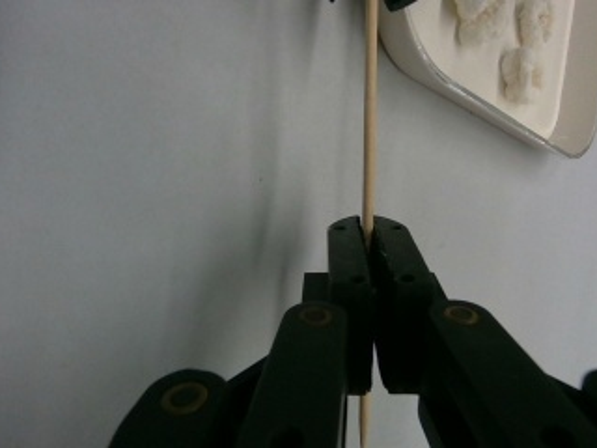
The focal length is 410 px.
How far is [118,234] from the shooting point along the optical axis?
0.093 meters

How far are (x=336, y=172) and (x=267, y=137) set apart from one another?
2.6 cm

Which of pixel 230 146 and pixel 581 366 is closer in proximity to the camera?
pixel 230 146

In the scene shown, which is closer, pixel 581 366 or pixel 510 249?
pixel 510 249

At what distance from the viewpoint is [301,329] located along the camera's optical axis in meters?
0.064

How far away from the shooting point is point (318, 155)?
12.1cm

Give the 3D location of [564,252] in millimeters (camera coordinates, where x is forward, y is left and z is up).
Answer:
(220, -152, -17)

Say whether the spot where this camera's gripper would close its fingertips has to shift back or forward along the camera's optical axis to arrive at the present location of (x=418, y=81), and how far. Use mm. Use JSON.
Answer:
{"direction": "forward", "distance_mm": 27}

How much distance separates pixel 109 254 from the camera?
92mm

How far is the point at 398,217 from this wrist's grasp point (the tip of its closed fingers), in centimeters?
3.8

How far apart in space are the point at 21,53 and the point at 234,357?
0.272 ft

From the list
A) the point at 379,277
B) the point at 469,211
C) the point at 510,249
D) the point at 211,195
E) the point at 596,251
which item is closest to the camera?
the point at 379,277

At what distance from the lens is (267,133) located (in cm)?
11.2

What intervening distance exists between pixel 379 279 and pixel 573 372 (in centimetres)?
23.7

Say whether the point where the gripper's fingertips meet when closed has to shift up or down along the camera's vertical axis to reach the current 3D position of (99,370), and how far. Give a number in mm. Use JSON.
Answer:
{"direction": "down", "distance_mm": 24}

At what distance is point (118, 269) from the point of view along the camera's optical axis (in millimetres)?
94

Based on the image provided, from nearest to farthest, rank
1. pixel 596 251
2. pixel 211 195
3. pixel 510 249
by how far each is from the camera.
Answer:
pixel 211 195 < pixel 510 249 < pixel 596 251

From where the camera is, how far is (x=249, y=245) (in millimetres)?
111

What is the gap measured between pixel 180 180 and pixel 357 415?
9.1 cm

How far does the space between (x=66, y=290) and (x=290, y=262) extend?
0.055 metres

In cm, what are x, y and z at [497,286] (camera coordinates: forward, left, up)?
(18.2, -9.3, -2.9)

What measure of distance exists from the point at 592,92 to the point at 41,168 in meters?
0.233

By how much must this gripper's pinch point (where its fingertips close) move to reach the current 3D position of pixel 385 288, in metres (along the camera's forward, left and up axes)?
(-0.032, 0.000, -0.004)

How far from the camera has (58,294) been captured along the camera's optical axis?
0.088m

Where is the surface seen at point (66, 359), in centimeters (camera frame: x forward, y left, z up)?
(8.9, 4.9, -2.9)

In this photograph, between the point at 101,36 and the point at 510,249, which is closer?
the point at 101,36

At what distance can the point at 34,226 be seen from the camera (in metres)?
0.085
